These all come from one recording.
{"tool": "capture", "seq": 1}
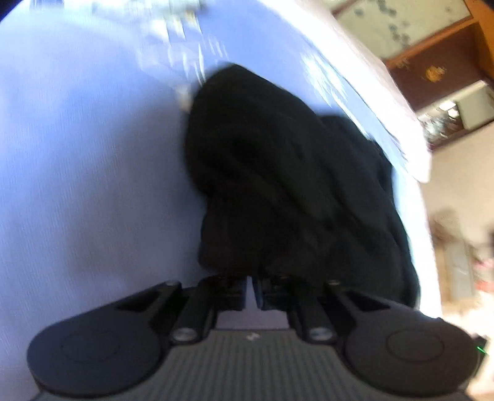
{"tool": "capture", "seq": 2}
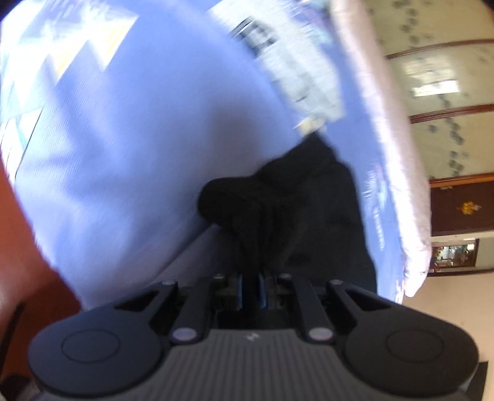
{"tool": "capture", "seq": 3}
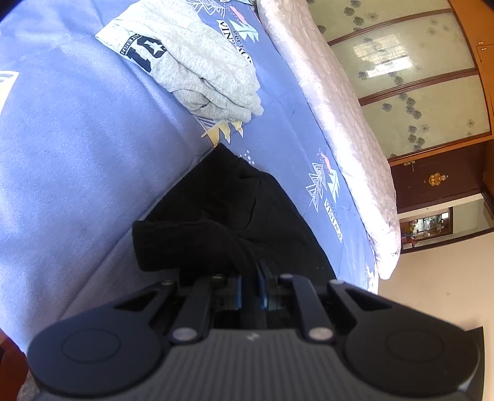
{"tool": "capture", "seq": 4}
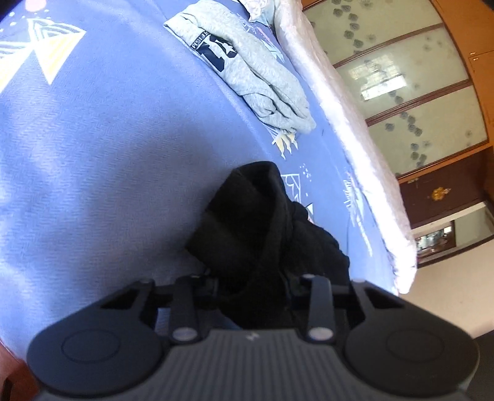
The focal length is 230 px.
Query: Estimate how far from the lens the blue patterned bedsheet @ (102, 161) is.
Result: 119 mm.
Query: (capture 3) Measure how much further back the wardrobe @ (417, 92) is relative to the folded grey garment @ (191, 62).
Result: 1207 mm.
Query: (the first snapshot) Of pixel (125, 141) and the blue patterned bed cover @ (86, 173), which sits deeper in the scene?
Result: Pixel (125, 141).
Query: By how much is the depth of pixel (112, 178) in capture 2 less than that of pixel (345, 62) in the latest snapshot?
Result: 1511 mm.
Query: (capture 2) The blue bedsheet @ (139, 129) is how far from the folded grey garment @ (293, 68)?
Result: 251 mm.
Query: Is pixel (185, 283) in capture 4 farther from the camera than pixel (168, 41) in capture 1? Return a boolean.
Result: False
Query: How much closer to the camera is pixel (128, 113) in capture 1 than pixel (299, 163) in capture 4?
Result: 250 mm.
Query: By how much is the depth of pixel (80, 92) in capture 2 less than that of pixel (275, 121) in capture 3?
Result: 396 mm.
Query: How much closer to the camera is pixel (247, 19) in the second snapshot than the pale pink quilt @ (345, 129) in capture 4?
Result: 571 mm.
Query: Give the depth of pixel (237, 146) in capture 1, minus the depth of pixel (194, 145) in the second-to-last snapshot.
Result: -146 mm.
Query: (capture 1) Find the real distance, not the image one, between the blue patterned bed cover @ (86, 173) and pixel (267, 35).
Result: 492 mm.
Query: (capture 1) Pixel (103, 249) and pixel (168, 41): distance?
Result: 242 mm.
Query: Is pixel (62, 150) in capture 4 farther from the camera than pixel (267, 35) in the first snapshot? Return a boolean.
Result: False
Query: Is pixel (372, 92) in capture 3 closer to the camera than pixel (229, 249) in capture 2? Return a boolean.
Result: False
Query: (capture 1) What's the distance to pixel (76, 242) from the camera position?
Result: 100 mm.
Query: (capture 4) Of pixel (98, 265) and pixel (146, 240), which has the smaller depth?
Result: Pixel (98, 265).
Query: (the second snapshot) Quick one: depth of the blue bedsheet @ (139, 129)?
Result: 162 mm.
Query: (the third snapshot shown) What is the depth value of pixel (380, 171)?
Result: 1204 mm.
